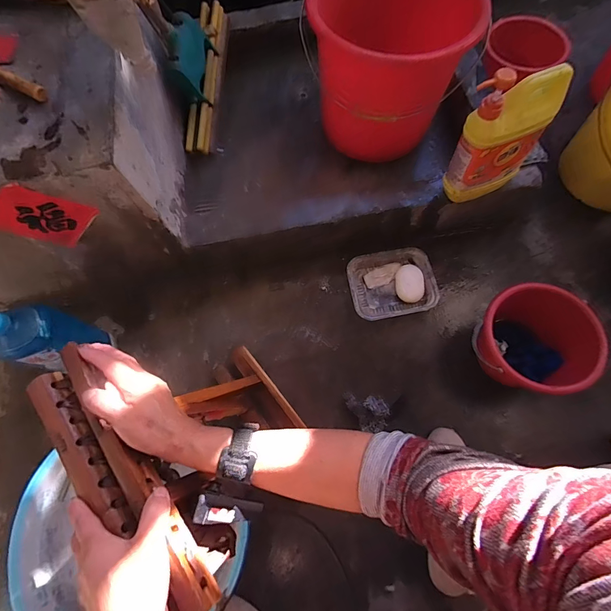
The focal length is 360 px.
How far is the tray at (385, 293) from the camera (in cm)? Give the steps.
Edge pixels: (350, 292), (434, 275)
Physical span: about 18.9 cm
Span in the image = sqrt((434 - 350)^2 + (292 - 275)^2) = 86 px
Distance = focal length * physical span / span in the image = 360 * 18.9 / 86 = 79.1 cm
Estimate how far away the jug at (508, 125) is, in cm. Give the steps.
Edge pixels: (549, 67), (457, 203)
Physical span: about 27.7 cm
Span in the image = sqrt((549 - 457)^2 + (203 - 67)^2) = 164 px
Distance = focal length * physical span / span in the image = 360 * 27.7 / 164 = 60.8 cm
